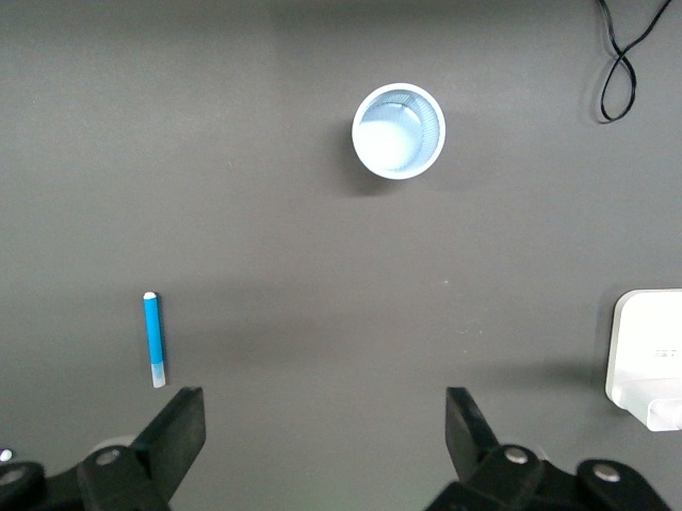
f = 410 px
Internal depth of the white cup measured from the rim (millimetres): 88 mm
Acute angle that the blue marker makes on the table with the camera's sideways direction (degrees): 88°
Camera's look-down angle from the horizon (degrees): 78°
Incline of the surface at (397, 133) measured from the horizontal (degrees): 4°
